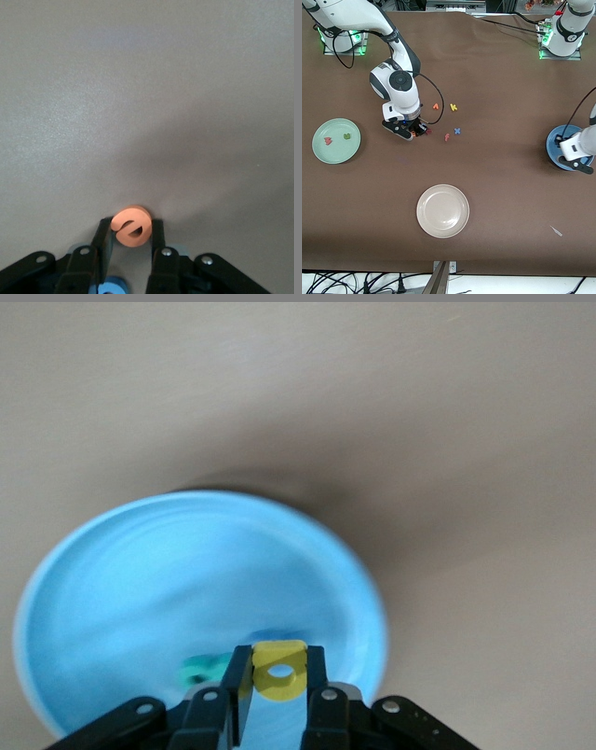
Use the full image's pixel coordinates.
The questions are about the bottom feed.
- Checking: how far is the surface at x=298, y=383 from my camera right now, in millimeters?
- Approx. 181 millimeters
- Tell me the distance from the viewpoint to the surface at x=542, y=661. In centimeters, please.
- Approx. 25.7 centimeters
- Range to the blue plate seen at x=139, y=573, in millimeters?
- Approx. 199 millimeters
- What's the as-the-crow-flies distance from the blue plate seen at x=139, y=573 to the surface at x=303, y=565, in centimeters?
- Approx. 9.1 centimeters
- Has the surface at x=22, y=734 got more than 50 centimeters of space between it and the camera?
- No
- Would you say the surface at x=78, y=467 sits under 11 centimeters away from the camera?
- No
